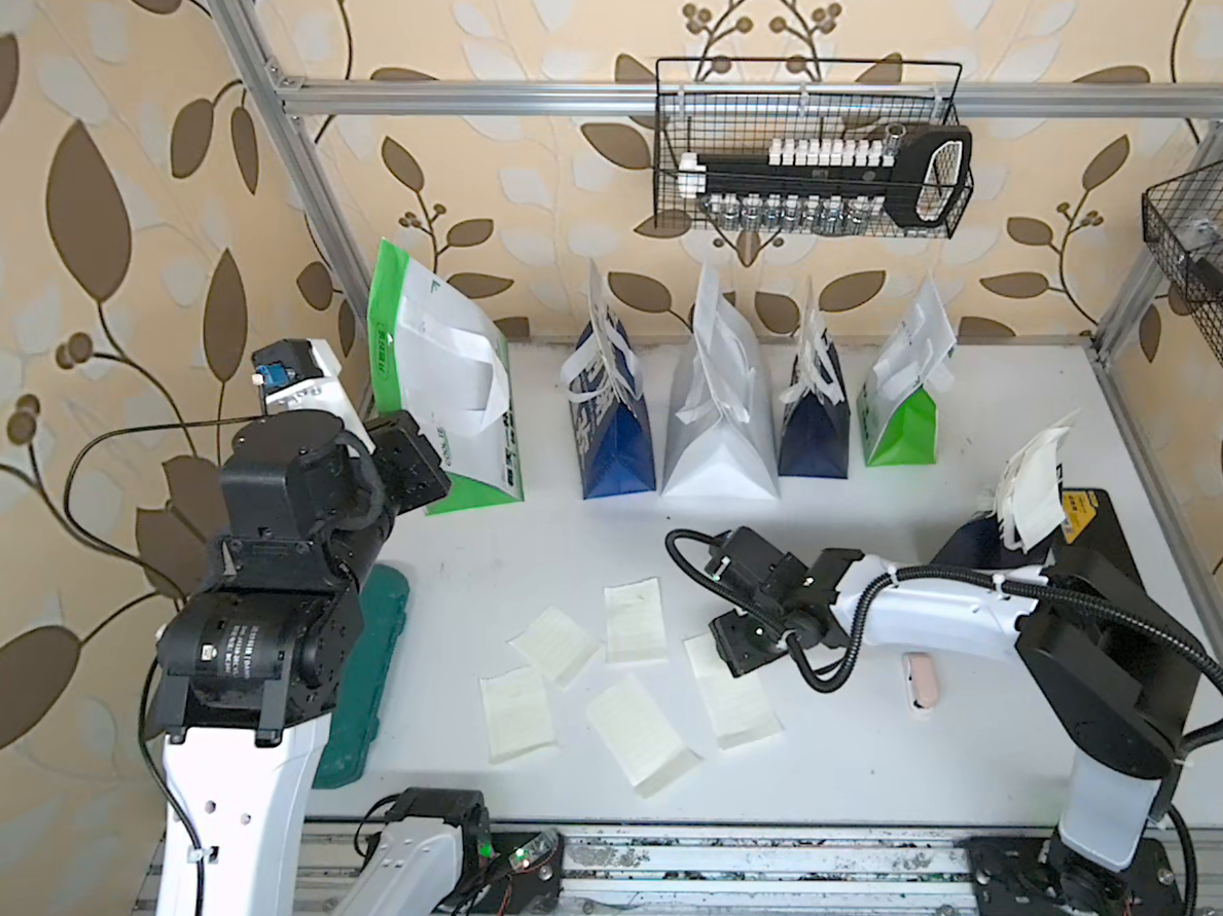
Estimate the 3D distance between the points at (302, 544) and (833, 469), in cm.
74.5
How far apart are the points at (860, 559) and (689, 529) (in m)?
0.213
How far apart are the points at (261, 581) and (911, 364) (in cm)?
75.7
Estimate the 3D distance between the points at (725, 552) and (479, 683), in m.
0.374
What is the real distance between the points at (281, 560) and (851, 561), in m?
0.437
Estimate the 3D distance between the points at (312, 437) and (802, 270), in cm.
86.6
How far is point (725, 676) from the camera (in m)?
0.886
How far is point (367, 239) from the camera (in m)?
1.128
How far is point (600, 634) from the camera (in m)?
0.916
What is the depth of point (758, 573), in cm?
71.4
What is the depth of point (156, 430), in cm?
46.0
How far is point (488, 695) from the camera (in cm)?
87.4
